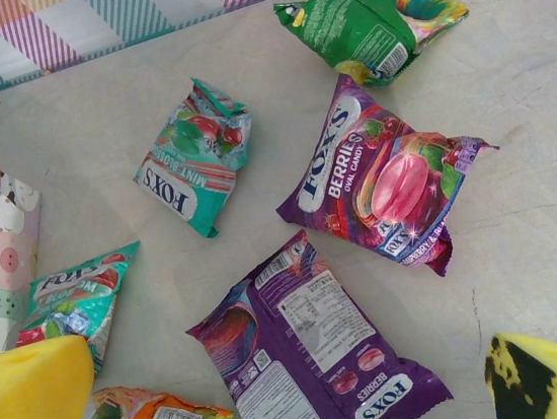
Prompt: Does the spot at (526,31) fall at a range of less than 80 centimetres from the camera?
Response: Yes.

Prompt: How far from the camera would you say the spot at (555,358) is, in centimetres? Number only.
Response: 7.5

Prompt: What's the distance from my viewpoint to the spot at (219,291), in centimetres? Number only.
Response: 36.6

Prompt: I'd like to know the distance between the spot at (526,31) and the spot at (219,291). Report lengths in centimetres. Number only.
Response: 35.7

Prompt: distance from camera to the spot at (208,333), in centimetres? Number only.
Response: 33.7

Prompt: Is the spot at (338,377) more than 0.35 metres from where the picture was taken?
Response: No.

